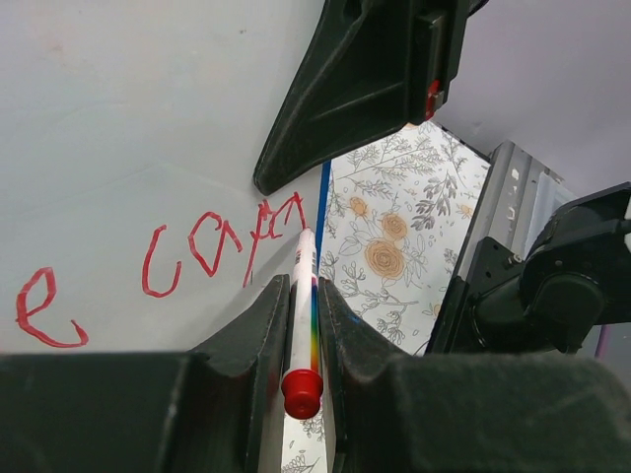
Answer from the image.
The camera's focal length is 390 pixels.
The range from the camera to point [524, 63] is 449 millimetres.
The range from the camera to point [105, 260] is 141 millimetres.
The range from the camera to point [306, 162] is 173 millimetres.
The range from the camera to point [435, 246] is 375 millimetres.
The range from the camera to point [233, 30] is 128 millimetres.
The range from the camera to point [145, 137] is 127 millimetres.
